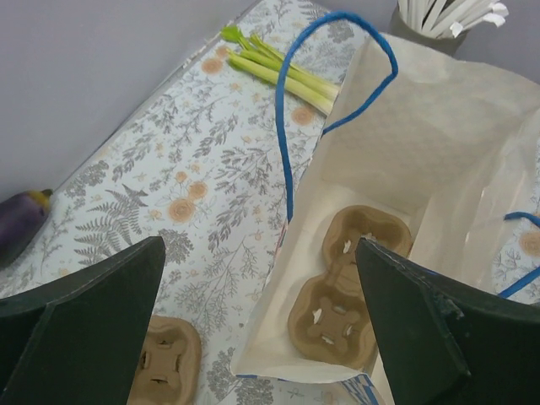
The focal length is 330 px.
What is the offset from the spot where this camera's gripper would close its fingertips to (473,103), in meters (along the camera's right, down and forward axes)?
(0.188, -0.109, 0.142)

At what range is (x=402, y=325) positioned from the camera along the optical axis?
0.332 ft

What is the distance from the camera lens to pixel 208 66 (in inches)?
24.53

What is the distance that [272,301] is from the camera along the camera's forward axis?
463 millimetres

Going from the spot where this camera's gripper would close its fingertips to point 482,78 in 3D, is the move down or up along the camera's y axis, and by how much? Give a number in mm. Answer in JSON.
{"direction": "up", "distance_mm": 124}

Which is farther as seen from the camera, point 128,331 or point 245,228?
point 245,228

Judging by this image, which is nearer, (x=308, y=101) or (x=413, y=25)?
(x=413, y=25)

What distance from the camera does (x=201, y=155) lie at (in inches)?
21.74

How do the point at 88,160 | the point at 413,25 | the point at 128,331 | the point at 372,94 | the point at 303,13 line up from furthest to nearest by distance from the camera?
1. the point at 303,13
2. the point at 88,160
3. the point at 413,25
4. the point at 372,94
5. the point at 128,331

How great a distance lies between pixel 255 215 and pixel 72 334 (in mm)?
435

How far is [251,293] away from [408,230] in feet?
0.780

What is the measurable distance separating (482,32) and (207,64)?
0.488 m

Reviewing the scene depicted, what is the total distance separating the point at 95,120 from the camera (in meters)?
0.542

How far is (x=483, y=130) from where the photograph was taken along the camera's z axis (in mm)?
311

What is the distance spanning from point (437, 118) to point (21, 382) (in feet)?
1.188

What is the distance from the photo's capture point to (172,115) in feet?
1.916

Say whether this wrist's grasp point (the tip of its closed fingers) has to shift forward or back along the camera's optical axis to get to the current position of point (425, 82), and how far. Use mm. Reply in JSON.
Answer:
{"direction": "forward", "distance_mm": 145}

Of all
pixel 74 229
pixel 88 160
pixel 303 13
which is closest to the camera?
pixel 74 229

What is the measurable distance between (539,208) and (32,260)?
0.779 meters

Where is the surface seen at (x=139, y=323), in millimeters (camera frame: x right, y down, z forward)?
(-46, 43, 121)

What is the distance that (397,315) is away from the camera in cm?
10.5

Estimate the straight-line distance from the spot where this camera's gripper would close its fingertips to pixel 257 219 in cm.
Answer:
35.9

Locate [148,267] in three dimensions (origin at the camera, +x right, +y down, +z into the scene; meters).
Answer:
(-0.045, 0.025, 0.130)

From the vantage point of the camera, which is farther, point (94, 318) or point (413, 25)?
point (413, 25)

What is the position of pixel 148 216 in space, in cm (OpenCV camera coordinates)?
(-18.0, 1.7, 51.5)

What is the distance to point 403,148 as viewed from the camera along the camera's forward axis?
0.390 meters

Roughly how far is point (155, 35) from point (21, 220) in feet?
1.172
